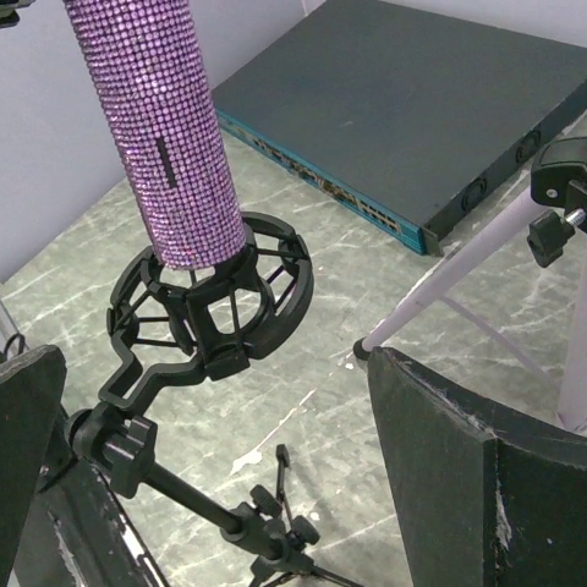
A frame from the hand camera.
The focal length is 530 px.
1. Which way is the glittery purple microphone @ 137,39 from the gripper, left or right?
left
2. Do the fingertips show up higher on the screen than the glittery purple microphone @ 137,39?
no
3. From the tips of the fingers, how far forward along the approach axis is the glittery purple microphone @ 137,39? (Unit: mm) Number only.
79
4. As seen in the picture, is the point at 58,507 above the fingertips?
no
